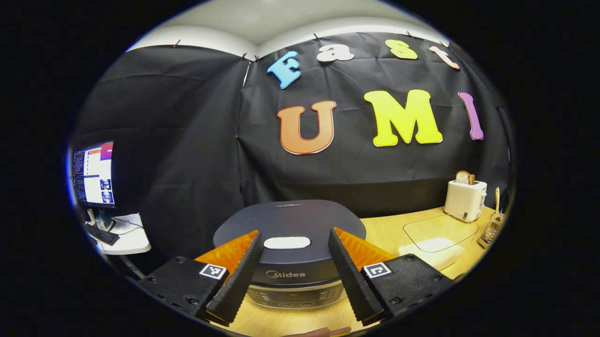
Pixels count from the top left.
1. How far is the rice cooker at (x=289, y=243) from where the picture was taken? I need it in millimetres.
It's roughly 144 mm from the lens.
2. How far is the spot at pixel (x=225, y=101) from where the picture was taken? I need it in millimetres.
It's roughly 754 mm from the lens.
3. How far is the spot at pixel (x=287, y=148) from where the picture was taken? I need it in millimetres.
It's roughly 685 mm from the lens.
